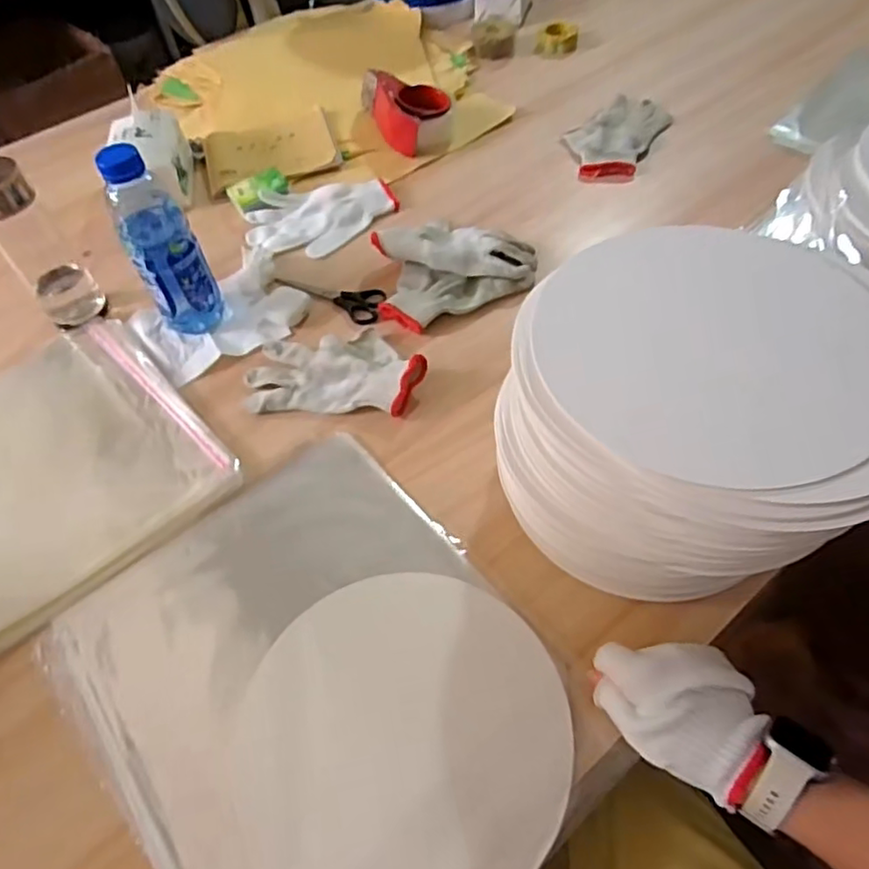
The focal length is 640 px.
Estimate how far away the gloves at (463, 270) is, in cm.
75.3
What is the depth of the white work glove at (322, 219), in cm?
84.0
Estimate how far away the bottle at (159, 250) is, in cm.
67.5
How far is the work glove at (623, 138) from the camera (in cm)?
91.2
